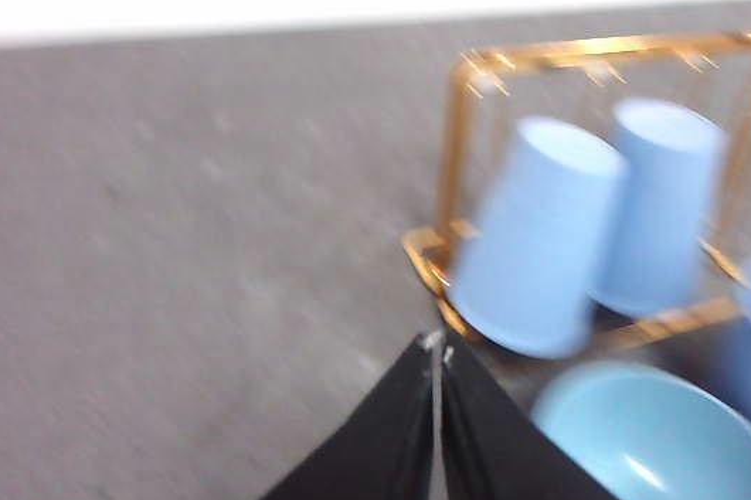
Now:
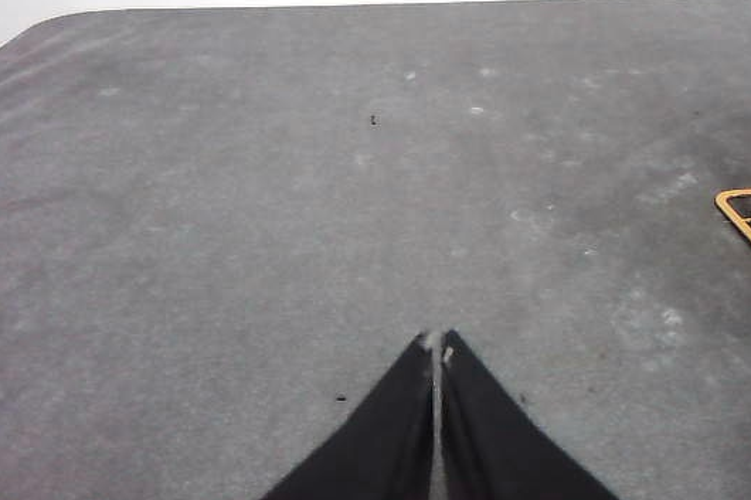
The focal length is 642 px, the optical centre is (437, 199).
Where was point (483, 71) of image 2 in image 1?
[218, 122]
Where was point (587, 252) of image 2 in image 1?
[306, 313]
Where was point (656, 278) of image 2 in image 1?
[358, 329]
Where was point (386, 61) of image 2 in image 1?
[119, 116]
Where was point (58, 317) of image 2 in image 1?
out of view
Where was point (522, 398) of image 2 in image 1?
[251, 459]
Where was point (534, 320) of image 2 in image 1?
[263, 386]
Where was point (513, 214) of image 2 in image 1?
[246, 284]
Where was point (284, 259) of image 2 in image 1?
[34, 367]
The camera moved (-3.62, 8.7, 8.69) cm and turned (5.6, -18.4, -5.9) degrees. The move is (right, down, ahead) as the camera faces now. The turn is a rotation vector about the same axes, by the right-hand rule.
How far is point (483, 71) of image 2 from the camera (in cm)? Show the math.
Same point in image 1: (218, 122)
Lens distortion: small
Corrected for the turn = (218, 122) rotated by (-5.6, 18.4, 5.9) degrees = (438, 177)
Parallax in y = 177 - 71 = 106 px
Pixels from centre = 177 - 199 = -22 px
Depth = (focal length * move down - pixels from centre * move ahead) / parallax = (642 * 8.7 - (-22) * 8.69) / 106 = (5585.4 - (-191.18)) / 106 = 5776.58 / 106 = 54.5 cm
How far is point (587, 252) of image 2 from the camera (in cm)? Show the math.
Same point in image 1: (306, 313)
Lens distortion: small
Corrected for the turn = (306, 313) rotated by (-5.6, 18.4, 5.9) degrees = (499, 373)
Parallax in y = 373 - 252 = 121 px
Pixels from centre = 373 - 199 = 174 px
Depth = (focal length * move down - pixels from centre * move ahead) / parallax = (642 * 8.7 - 174 * 8.69) / 121 = (5585.4 - 1512.06) / 121 = 4073.34 / 121 = 33.7 cm
